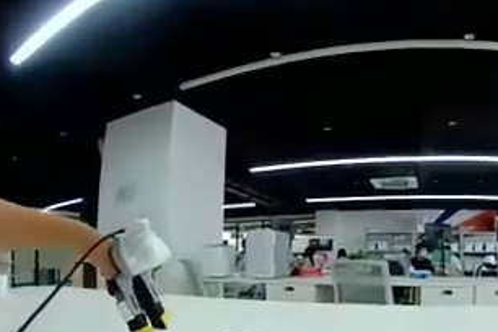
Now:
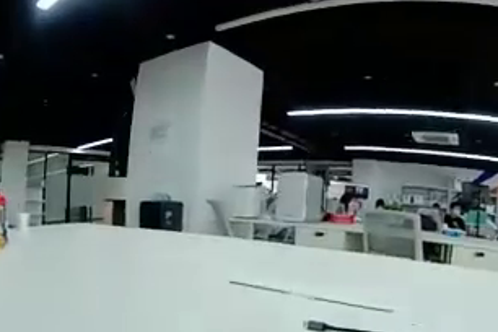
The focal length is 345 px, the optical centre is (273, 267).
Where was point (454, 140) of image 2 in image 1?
[413, 183]
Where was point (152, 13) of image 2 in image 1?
[119, 73]
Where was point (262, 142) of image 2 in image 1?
[227, 200]
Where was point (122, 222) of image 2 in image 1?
[94, 284]
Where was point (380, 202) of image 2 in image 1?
[342, 253]
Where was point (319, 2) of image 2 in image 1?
[279, 58]
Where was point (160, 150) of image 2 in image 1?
[128, 211]
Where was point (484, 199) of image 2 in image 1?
[447, 237]
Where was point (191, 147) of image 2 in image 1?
[159, 208]
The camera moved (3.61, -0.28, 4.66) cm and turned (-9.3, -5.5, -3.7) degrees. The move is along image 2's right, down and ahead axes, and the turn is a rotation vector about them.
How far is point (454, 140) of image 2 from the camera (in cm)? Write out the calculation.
In image 1: (413, 183)
Lens distortion: too large to triangulate
Depth by eye: about 475.6 cm
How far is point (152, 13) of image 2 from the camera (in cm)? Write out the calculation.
In image 1: (119, 73)
Lens distortion: too large to triangulate
Depth by eye: about 242.1 cm
